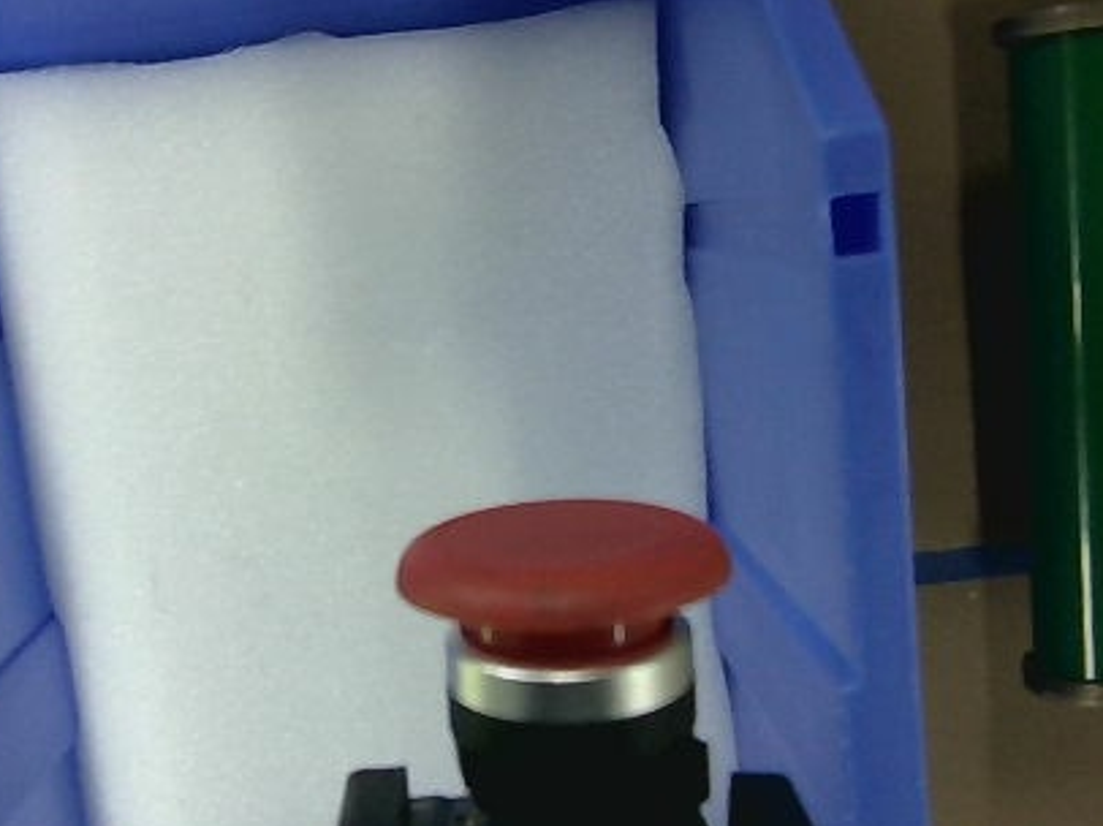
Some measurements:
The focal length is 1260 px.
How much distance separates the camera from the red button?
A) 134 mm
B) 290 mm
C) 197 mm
A
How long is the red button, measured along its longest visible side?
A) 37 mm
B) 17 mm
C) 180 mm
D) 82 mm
A
